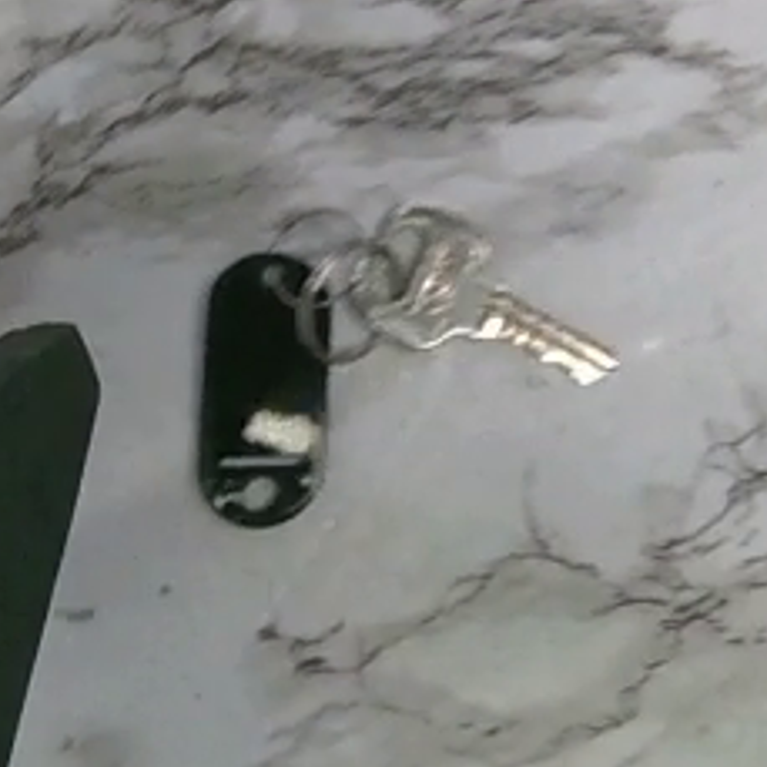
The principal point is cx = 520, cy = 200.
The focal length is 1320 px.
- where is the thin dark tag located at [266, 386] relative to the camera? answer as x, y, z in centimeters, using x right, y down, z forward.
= (-4.5, 3.3, 23.2)
